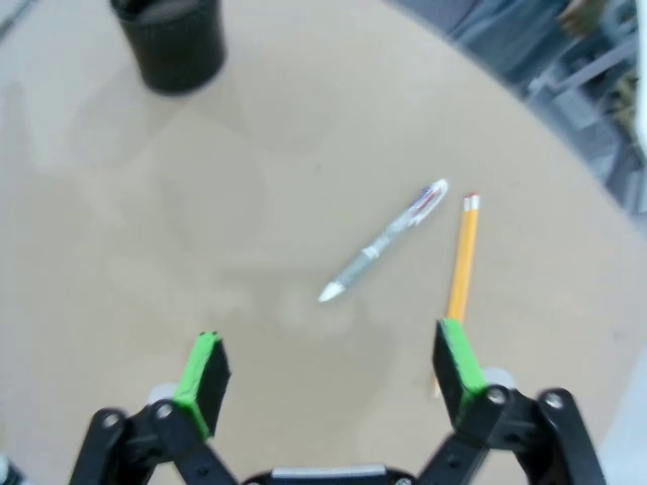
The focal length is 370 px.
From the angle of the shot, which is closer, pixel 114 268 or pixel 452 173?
pixel 114 268

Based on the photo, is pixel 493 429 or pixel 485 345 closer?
pixel 493 429

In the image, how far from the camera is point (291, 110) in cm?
29.0

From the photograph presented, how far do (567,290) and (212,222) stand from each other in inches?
13.59

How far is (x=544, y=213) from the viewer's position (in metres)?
0.32

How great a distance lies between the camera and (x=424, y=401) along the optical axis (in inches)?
11.01

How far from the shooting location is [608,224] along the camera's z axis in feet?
1.13

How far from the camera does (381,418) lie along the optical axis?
0.27m

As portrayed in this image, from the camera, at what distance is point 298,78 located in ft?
0.97

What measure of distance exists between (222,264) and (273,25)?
0.736ft

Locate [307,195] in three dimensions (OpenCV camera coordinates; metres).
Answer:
(-0.013, -0.043, 0.283)

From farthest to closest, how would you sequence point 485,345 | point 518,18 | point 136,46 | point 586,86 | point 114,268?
point 586,86, point 518,18, point 485,345, point 114,268, point 136,46

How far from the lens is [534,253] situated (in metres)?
0.32

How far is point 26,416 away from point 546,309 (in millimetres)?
493

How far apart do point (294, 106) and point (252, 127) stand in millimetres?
40

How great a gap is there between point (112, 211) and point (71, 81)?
145mm

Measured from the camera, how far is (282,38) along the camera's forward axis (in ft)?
0.97

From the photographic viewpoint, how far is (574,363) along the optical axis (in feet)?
1.03

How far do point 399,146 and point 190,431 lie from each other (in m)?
0.28

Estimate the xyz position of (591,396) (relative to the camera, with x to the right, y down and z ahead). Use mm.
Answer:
(304, 166, 314)

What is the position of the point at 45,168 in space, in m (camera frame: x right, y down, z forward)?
(-0.240, -0.071, 0.247)

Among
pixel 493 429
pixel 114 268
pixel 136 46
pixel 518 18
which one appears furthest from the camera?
pixel 518 18

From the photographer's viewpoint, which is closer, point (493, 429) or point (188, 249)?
point (493, 429)
